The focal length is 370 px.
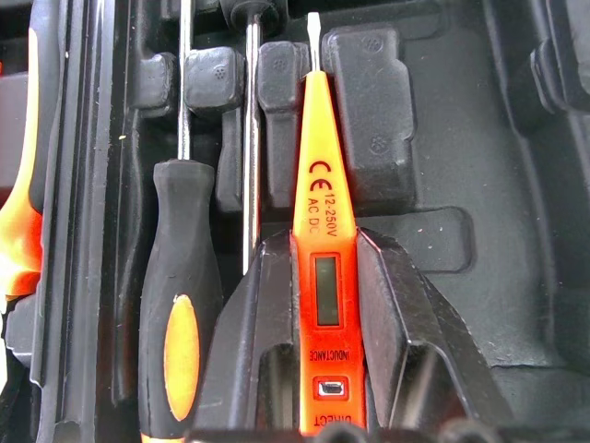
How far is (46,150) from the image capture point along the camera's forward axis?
11.5 centimetres

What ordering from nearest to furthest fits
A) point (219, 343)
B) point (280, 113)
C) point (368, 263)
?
point (219, 343) → point (368, 263) → point (280, 113)

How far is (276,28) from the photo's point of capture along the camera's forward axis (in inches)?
4.75

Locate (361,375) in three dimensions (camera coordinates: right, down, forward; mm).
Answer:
(16, 37, 88)

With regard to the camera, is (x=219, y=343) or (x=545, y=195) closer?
(x=219, y=343)

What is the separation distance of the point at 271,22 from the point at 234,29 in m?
0.013

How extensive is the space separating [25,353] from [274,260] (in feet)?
0.277

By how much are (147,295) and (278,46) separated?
8.1 centimetres

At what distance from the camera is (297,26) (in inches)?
4.92

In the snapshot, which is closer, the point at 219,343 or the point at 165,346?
the point at 219,343

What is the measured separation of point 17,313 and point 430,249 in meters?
0.126

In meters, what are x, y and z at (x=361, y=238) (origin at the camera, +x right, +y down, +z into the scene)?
(0.017, 0.004, 0.094)

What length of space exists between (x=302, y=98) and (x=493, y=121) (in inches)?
2.29

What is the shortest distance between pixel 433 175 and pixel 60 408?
12.4cm

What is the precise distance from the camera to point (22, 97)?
0.127 meters

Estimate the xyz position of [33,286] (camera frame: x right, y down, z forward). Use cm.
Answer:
(-8.1, 2.0, 11.2)

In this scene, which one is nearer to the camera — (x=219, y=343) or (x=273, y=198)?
(x=219, y=343)

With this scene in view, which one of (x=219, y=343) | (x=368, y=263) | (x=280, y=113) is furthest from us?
(x=280, y=113)

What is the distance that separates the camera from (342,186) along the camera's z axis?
0.322ft

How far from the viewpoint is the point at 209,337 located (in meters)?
0.100

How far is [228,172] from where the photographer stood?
0.362 feet

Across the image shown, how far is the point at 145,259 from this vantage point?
0.362 ft

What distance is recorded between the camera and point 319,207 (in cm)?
9.7
